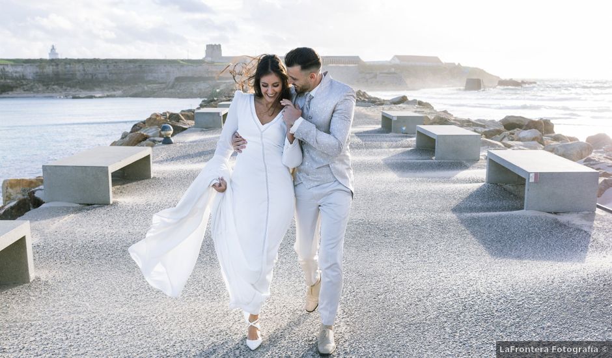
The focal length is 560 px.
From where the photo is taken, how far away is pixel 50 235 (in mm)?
5672

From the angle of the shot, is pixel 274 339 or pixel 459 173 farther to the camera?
pixel 459 173

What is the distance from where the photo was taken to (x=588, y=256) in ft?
15.9

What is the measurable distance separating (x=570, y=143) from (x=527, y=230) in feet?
26.5

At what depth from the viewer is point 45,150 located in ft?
56.1

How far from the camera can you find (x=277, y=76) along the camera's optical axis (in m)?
3.14

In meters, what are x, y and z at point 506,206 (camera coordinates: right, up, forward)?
(2.44, -0.33, 6.82)

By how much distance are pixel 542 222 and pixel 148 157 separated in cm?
574

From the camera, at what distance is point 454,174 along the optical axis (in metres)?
8.90

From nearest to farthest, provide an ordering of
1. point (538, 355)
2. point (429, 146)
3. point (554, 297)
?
1. point (538, 355)
2. point (554, 297)
3. point (429, 146)

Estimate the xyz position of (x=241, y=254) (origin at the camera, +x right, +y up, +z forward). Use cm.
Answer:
(-37, -43, 322)

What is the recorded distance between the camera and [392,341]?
3377 mm

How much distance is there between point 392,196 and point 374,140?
230 inches

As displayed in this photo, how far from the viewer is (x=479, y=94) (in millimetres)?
64125

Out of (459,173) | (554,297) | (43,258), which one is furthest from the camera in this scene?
(459,173)

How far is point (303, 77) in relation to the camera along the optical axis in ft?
10.3

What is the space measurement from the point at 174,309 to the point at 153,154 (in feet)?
26.4

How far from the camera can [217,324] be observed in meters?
3.61

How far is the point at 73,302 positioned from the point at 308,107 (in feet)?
7.33

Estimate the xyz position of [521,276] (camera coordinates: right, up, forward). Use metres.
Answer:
(1.68, -0.76, 4.37)

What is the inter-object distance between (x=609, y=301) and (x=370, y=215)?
295 centimetres

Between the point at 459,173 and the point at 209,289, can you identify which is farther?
the point at 459,173

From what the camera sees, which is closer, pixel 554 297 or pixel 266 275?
pixel 266 275
